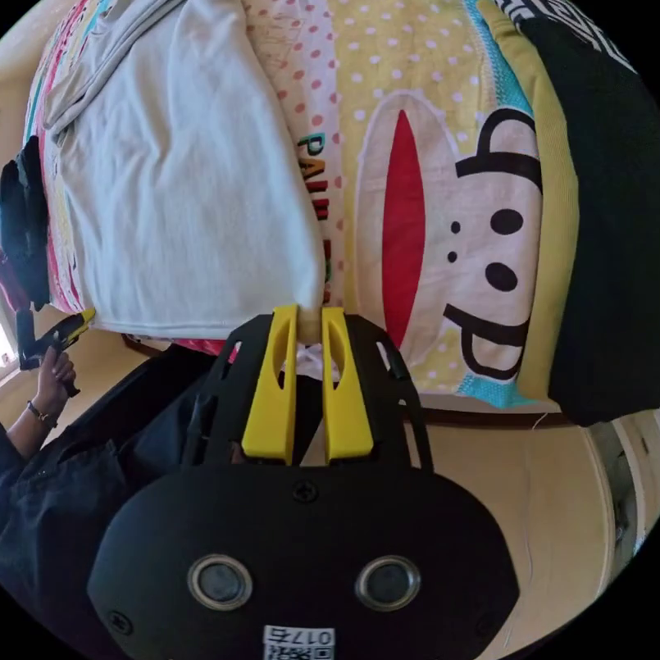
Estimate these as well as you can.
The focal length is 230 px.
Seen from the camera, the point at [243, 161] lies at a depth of 130 mm.
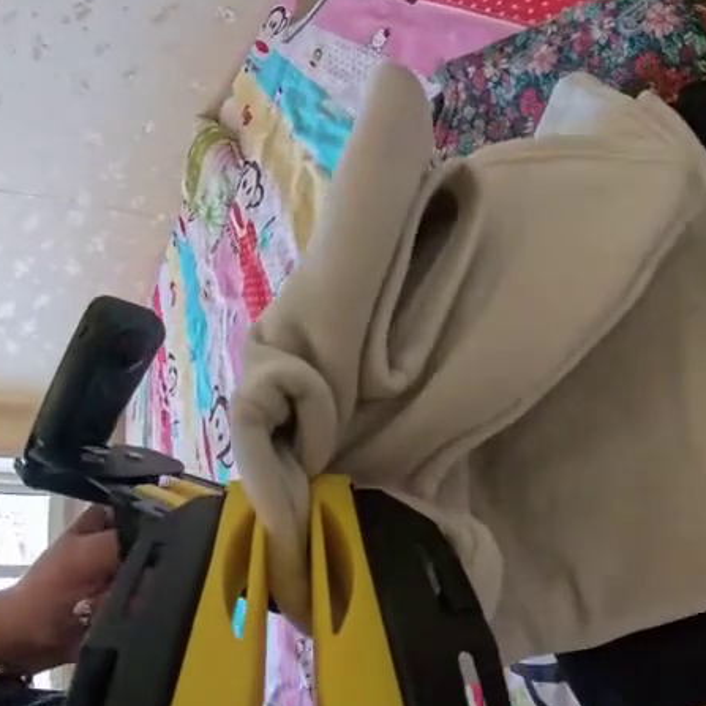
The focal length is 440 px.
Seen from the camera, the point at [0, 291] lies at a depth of 1398 mm.
